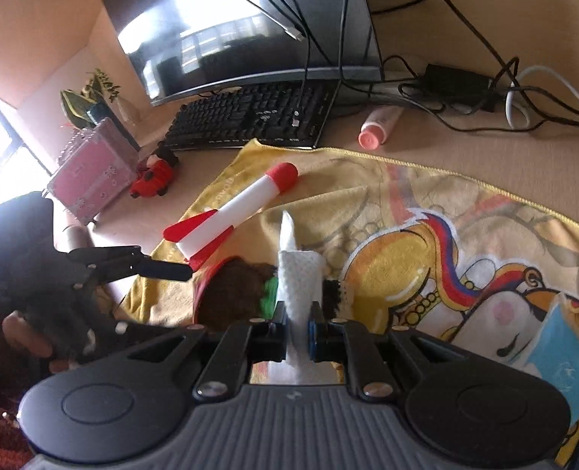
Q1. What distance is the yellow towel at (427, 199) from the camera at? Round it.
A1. 25 centimeters, roughly.

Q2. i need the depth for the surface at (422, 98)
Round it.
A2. 33 centimeters, roughly.

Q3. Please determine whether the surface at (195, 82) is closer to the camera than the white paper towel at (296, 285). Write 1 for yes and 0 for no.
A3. 0

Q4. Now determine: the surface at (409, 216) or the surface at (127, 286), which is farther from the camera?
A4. That would be the surface at (127, 286).

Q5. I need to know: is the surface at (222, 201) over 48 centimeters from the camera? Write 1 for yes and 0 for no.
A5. 0

